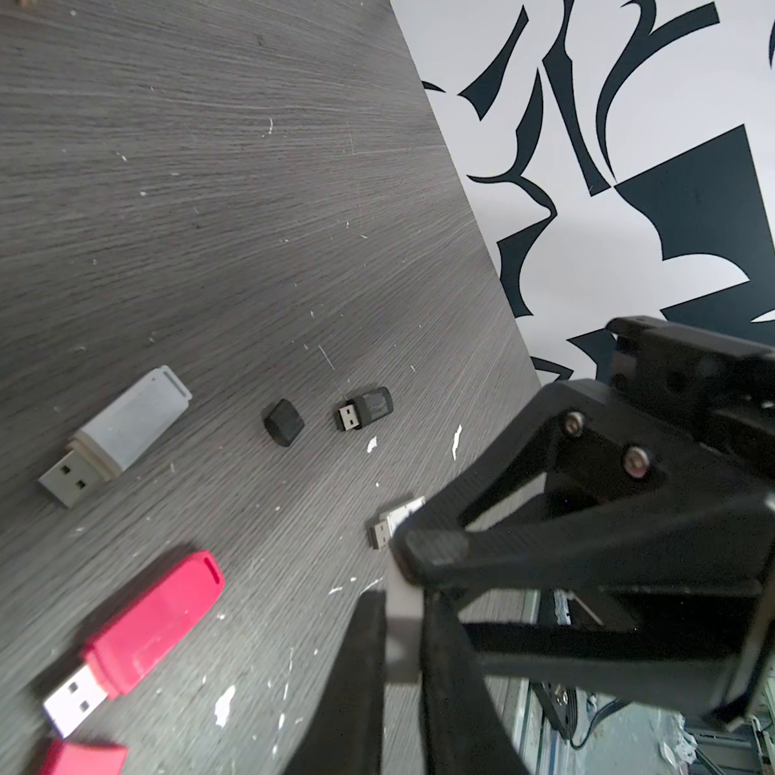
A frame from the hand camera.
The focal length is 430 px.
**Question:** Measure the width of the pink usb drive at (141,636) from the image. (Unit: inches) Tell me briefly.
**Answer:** 0.7 inches

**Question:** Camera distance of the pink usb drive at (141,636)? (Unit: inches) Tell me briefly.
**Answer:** Approximately 5.2 inches.

